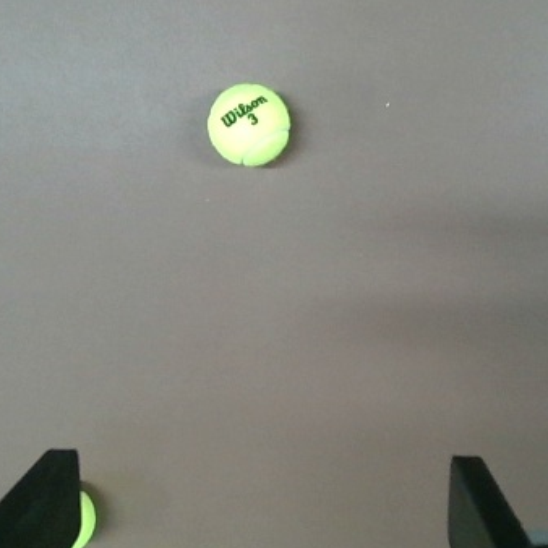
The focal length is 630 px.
Would you say the ball is wider than 0.03 m? -> Yes
How far away does the ball sit from the point where this was shot, in metres? -> 0.507
